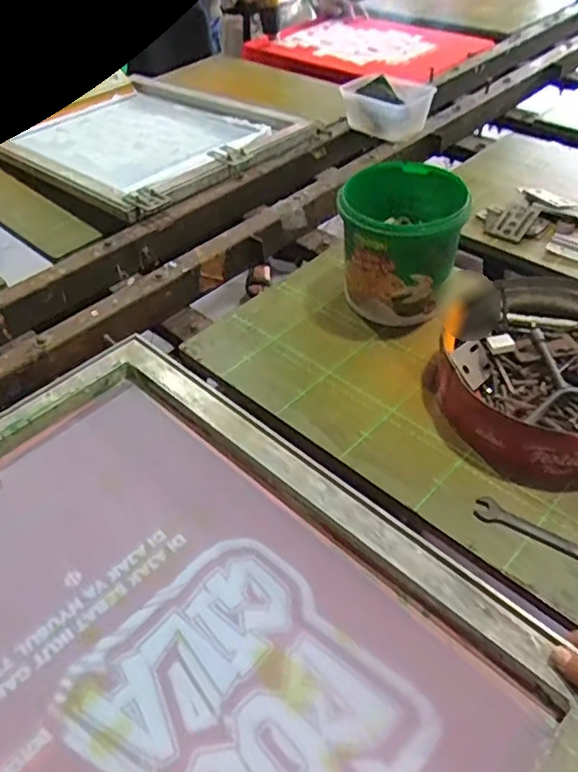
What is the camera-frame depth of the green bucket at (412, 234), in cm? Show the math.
Edges: (404, 161), (404, 327)
Real size across the line of sight ≈ 22.7 cm
Size in the image = 327 − 161 = 166 px
Focal length ≈ 600 px
Distance = focal length × real size ÷ size in the image = 600 × 22.7 ÷ 166 = 82.0 cm
